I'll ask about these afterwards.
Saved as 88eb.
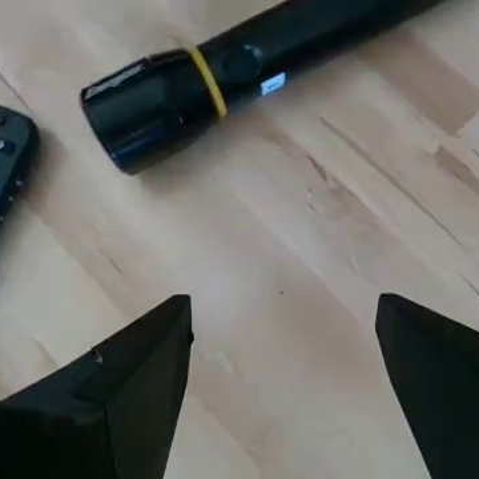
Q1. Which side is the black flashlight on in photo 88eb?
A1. left

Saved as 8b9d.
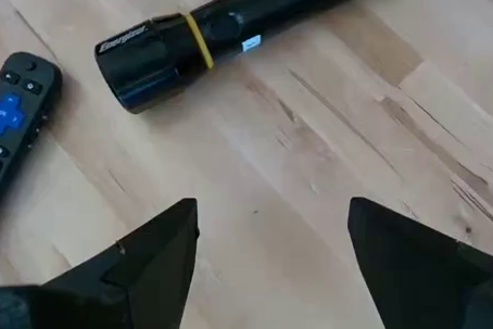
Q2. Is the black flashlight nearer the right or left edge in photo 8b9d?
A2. left

